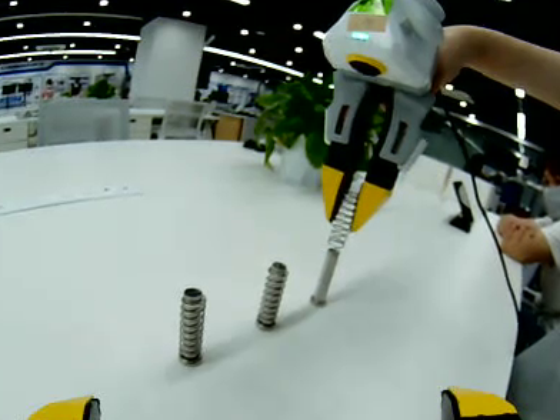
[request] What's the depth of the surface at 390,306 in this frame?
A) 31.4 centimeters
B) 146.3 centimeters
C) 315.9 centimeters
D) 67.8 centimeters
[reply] A) 31.4 centimeters
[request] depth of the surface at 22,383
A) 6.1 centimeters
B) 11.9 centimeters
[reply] B) 11.9 centimeters
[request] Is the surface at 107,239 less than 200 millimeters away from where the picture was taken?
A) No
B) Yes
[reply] A) No
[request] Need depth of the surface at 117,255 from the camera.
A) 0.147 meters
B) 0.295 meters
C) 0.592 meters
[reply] B) 0.295 meters
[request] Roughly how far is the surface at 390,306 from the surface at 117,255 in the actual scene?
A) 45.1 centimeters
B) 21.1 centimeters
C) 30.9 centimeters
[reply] C) 30.9 centimeters
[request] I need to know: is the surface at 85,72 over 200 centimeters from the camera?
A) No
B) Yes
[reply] B) Yes
